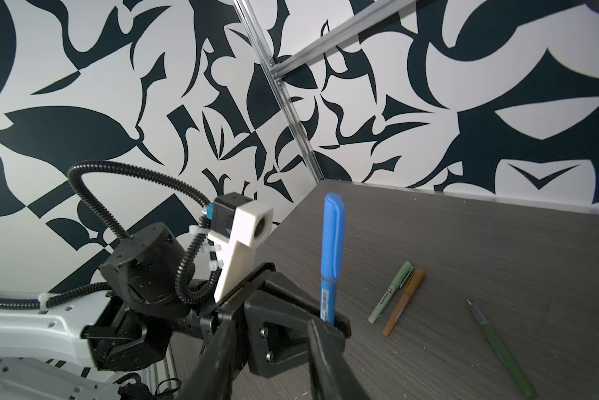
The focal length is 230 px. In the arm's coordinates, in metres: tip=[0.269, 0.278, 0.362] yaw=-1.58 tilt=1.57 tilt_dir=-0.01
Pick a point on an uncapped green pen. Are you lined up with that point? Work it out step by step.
Uncapped green pen: at (502, 353)
Spot straight below the gripper: below the picture
Gap right in the picture ≈ 0.171 m
Gap up in the picture ≈ 0.117 m
Picture right, in the arm's axes = (cos(yaw), sin(yaw)) = (cos(-1.58), sin(-1.58)) = (-0.009, -1.000)
Picture up, in the arm's axes = (-sin(yaw), cos(yaw)) = (1.000, -0.009)
Move = gap right · picture right + gap up · picture up = 0.171 · (-0.009, -1.000) + 0.117 · (1.000, -0.009) = (0.115, -0.172) m
Goal = tip + move = (0.269, 0.278) + (0.115, -0.172) = (0.384, 0.106) m
Distance to move = √(0.115² + (-0.172)²) = 0.207 m
Lined up (within 0.02 m)? 0.207 ≥ 0.02, so no
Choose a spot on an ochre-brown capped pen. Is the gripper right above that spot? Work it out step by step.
Ochre-brown capped pen: at (403, 298)
Spot straight below the gripper: below the picture
Gap right in the picture ≈ 0.099 m
Gap up in the picture ≈ 0.224 m
Picture right, in the arm's axes = (cos(yaw), sin(yaw)) = (cos(-1.58), sin(-1.58)) = (-0.009, -1.000)
Picture up, in the arm's axes = (-sin(yaw), cos(yaw)) = (1.000, -0.009)
Move = gap right · picture right + gap up · picture up = 0.099 · (-0.009, -1.000) + 0.224 · (1.000, -0.009) = (0.223, -0.101) m
Goal = tip + move = (0.269, 0.278) + (0.223, -0.101) = (0.492, 0.177) m
Distance to move = √(0.223² + (-0.101)²) = 0.245 m
Lined up (within 0.02 m)? 0.245 ≥ 0.02, so no
